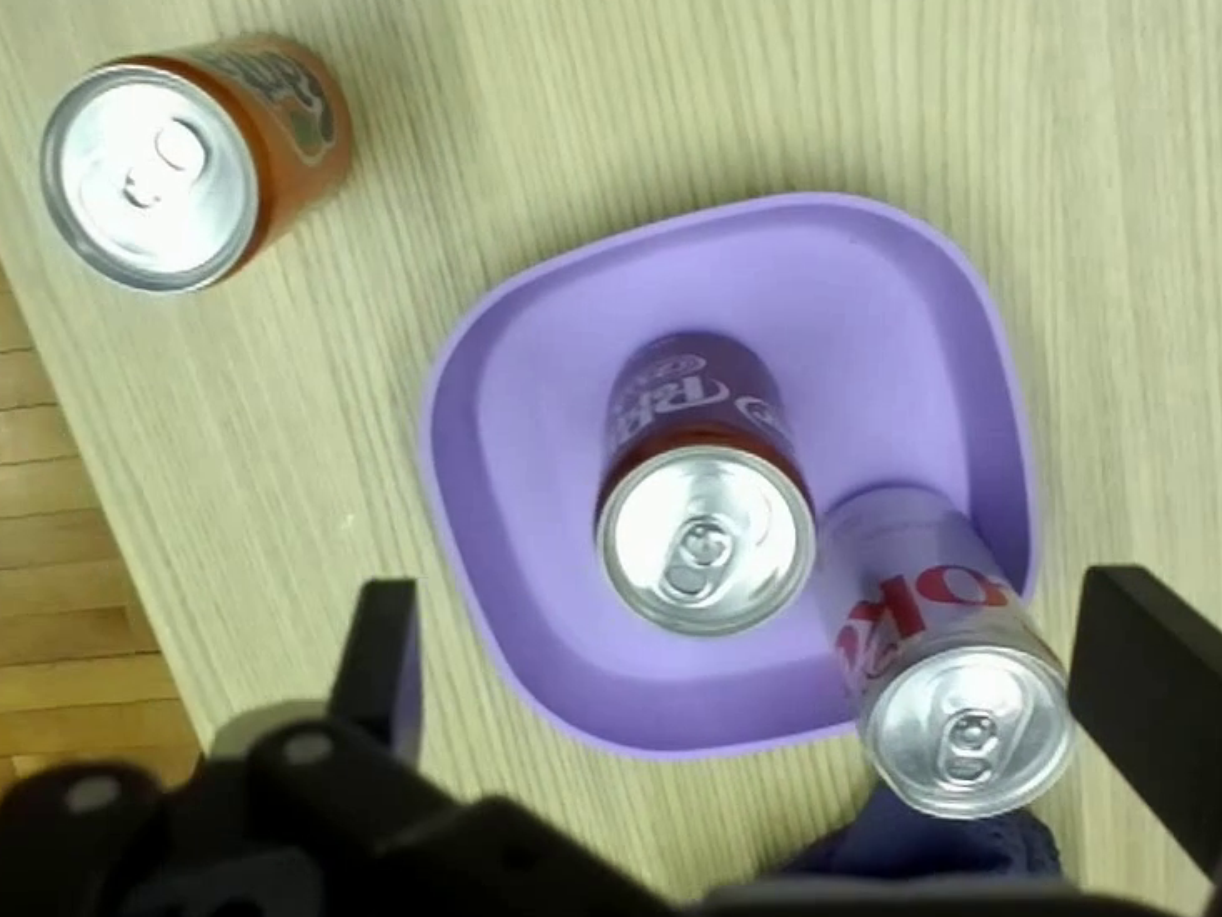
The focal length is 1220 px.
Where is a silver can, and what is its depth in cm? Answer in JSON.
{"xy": [949, 662], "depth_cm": 31.7}
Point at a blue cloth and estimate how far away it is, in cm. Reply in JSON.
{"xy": [897, 846], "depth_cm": 44.2}
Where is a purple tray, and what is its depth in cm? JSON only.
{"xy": [816, 275], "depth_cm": 38.2}
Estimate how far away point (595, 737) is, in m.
0.431
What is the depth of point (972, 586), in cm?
33.9
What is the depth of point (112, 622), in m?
1.331
